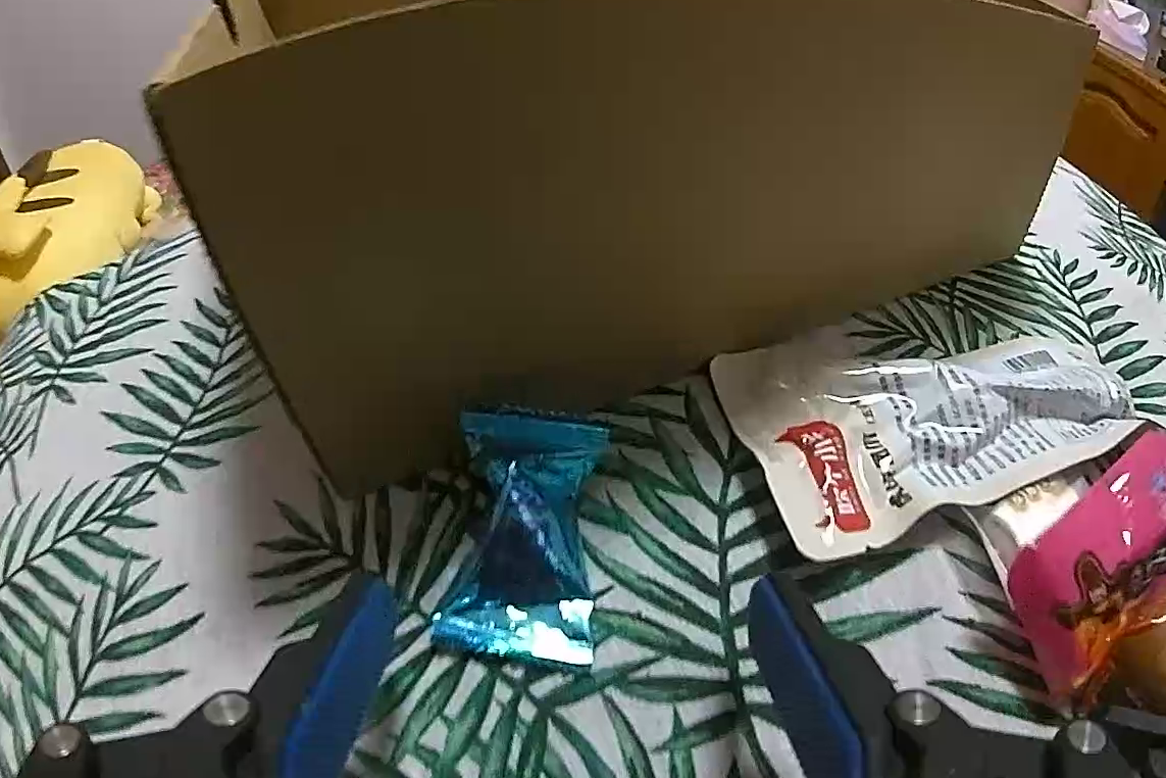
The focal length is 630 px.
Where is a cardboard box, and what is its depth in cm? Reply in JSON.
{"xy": [609, 169], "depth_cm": 12.3}
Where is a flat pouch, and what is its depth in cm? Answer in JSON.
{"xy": [916, 443], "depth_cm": 16.0}
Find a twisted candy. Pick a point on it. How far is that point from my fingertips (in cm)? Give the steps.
Where the fingertips would meet: pixel (572, 580), depth ~ 13.1 cm
Twisted candy: pixel (523, 545), depth ~ 14.4 cm
Forward = object depth - fingertip depth = 14.4 - 13.1 = 1.3 cm
Right of the fingertips ~ -1.1 cm
Down from the fingertips ~ -0.5 cm
Total distance = sqrt(forward**2 + right**2 + down**2) = sqrt(1.3**2 + (-1.1)**2 + (-0.5)**2) = 1.8 cm
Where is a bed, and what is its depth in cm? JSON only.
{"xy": [101, 515], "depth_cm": 16.7}
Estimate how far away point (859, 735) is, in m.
0.07
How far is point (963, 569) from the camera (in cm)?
14.7
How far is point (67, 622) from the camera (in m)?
0.14
